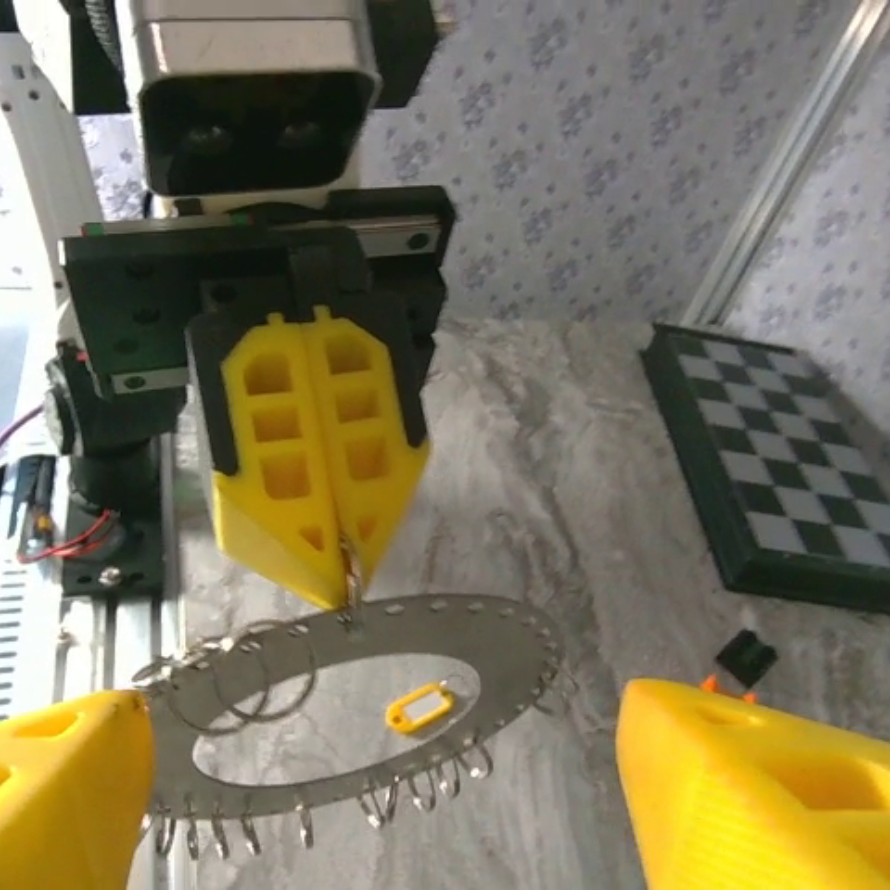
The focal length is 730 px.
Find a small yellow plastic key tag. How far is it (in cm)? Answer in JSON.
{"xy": [431, 703], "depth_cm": 48.7}
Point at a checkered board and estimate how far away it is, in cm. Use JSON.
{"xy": [801, 523], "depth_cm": 62.8}
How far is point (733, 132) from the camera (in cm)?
83.3
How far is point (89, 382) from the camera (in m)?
0.462
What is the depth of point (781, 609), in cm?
60.5
